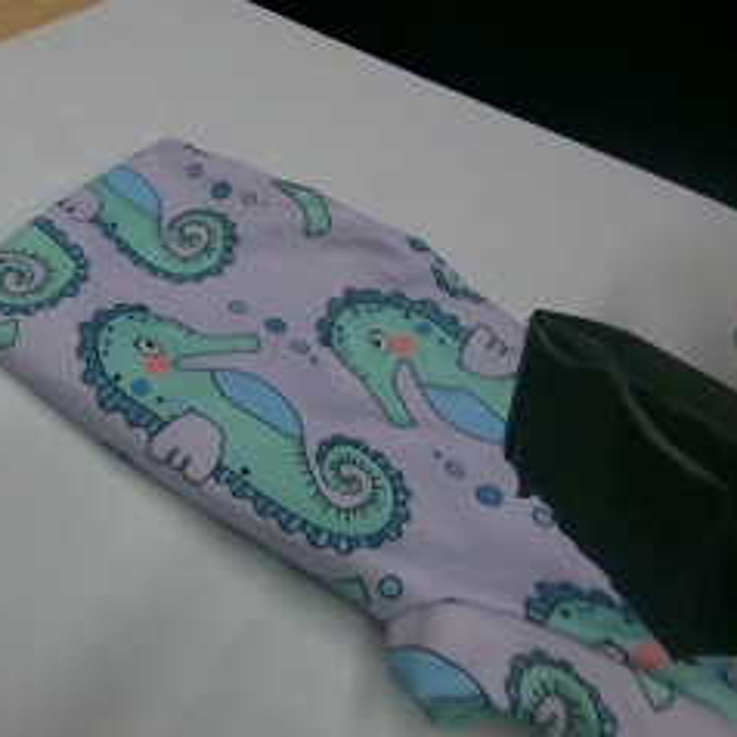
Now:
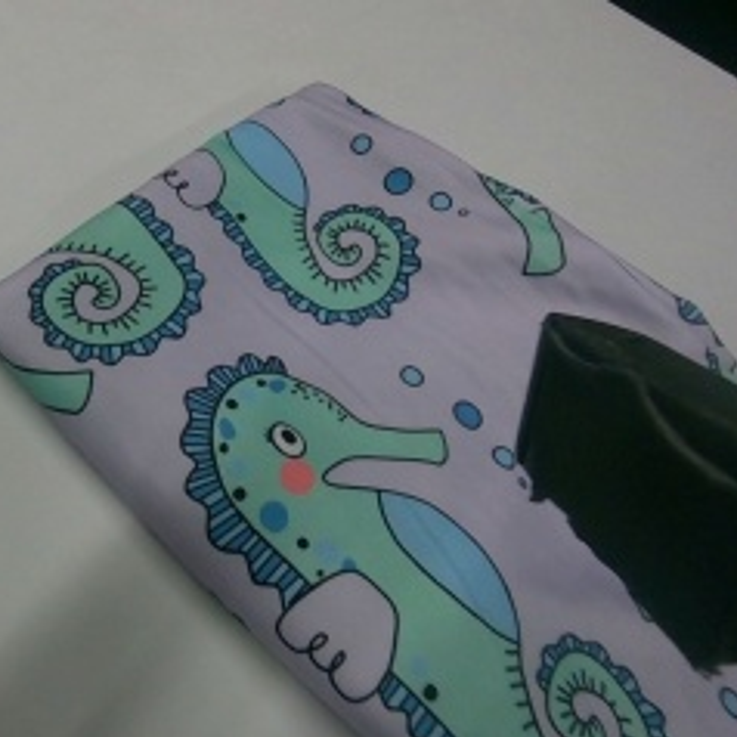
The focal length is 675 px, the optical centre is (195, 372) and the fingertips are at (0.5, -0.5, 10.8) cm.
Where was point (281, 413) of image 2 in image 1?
[144, 332]
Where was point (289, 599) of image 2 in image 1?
[153, 432]
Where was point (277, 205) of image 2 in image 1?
[140, 216]
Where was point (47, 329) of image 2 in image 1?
out of view
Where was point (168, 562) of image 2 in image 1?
[73, 428]
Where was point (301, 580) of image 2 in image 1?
[160, 420]
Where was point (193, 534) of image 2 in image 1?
[87, 404]
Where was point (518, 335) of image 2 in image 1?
[309, 276]
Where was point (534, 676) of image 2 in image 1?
[313, 457]
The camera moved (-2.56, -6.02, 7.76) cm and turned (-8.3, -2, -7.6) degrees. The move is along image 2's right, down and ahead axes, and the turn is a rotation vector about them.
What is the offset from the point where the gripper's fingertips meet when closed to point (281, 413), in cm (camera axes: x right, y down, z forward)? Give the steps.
In image 1: (144, 332)
Lens distortion: small
With the camera's turn undone = (144, 332) rotated by (8.3, 2, 7.6) degrees = (179, 228)
Disparity in y = 228 - 413 = -185 px
Pixels from centre = 228 - 372 = -144 px
Depth = (focal length * move down - pixels from centre * move ahead) / disparity = (675 * (-6.02) - (-144) * 7.76) / (-185) = (-4063.5 - (-1117.44)) / (-185) = -2946.06 / (-185) = 15.9 cm
Right of the camera = (x - centre x) * depth / focal length = (281 - 195) * 15.9 / 675 = 2.0 cm
Down from the camera = (y - centre y) * depth / focal length = (413 - 372) * 15.9 / 675 = 1.0 cm
From the fingertips = (right, down, depth) - fingertips = (2.0, 1.0, 15.9) - (0.5, -0.5, 10.8) = (1.5, 1.5, 5.1) cm
Between the fingers? no
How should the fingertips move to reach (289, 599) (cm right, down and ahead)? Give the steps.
In image 1: (153, 432)
Lens distortion: small
With the camera's turn undone = (153, 432) rotated by (8.3, 2, 7.6) degrees = (176, 330)
Disparity in y = 330 - 599 = -269 px
Pixels from centre = 330 - 372 = -42 px
Depth = (focal length * move down - pixels from centre * move ahead) / disparity = (675 * (-6.02) - (-42) * 7.76) / (-269) = (-4063.5 - (-325.92)) / (-269) = -3737.58 / (-269) = 13.9 cm
Right of the camera = (x - centre x) * depth / focal length = (289 - 195) * 13.9 / 675 = 1.9 cm
Down from the camera = (y - centre y) * depth / focal length = (599 - 372) * 13.9 / 675 = 4.7 cm
From the fingertips = (right, down, depth) - fingertips = (1.9, 4.7, 13.9) - (0.5, -0.5, 10.8) = (1.4, 5.2, 3.1) cm
Between the fingers? no
